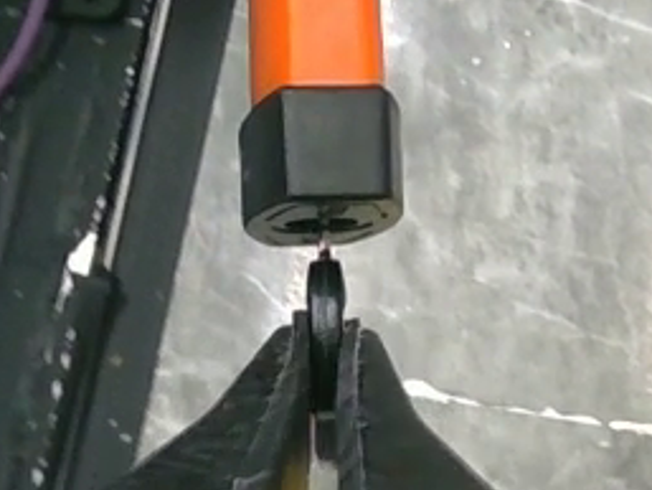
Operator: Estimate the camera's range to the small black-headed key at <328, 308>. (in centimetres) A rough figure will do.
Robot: 14 cm
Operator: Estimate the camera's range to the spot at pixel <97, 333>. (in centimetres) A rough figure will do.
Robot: 46 cm
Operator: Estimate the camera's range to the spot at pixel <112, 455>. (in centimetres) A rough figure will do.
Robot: 44 cm
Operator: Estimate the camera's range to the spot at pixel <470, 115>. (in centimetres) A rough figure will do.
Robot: 44 cm
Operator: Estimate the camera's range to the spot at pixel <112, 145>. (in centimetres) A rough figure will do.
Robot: 47 cm
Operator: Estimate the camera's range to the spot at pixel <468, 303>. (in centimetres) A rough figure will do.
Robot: 42 cm
